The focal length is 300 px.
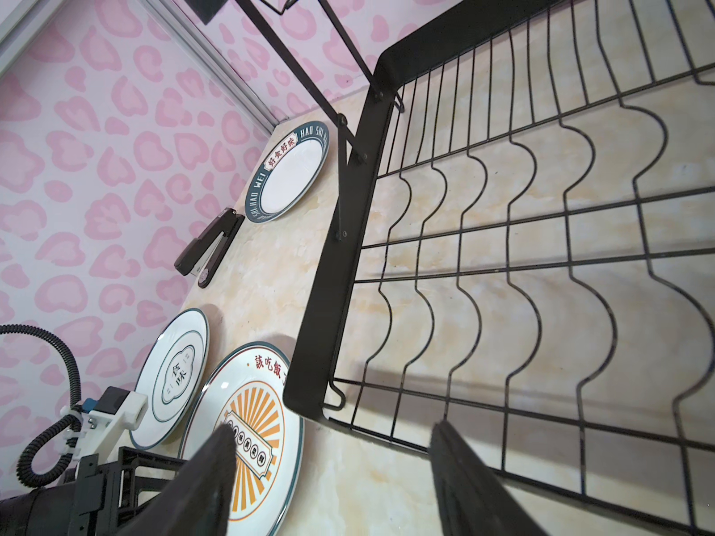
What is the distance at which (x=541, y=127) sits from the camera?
277 millimetres

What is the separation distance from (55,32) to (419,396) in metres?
0.747

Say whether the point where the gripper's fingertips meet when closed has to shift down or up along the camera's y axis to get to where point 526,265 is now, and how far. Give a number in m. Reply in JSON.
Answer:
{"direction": "up", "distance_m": 0.053}

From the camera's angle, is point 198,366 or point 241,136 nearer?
point 198,366

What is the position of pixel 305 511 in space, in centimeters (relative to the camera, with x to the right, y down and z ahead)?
(-4.5, 19.5, 25.1)

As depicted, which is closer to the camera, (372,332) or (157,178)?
(372,332)

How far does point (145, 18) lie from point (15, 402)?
694mm

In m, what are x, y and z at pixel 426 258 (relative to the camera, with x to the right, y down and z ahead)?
(0.062, -0.008, 0.285)

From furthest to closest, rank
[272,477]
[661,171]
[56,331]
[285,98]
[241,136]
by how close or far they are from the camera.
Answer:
[241,136] > [285,98] > [56,331] > [272,477] > [661,171]

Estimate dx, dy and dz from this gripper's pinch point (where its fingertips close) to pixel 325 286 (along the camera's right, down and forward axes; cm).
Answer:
(-1.9, -3.6, 17.0)

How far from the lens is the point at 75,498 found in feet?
0.758

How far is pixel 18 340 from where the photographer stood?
1.483 feet

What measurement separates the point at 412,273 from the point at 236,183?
58.8 centimetres

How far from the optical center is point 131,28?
1.732 feet

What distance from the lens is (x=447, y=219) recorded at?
0.950ft

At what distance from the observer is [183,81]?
1.982 ft

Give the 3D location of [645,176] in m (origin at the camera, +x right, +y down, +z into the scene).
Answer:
(0.190, -0.057, 0.219)

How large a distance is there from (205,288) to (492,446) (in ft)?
1.683

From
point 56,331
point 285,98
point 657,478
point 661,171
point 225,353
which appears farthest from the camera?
point 285,98

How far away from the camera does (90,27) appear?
0.483 meters

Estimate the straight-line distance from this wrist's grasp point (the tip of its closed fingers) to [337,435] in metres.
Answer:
0.194

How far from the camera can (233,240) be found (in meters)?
0.565

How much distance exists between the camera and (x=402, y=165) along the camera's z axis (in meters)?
0.370

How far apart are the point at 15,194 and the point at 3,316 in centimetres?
18.9

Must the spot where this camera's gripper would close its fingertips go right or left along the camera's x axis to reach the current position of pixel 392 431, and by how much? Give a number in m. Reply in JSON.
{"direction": "right", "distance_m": 0.036}

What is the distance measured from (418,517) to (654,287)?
0.201m

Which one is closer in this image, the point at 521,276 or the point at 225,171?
the point at 521,276
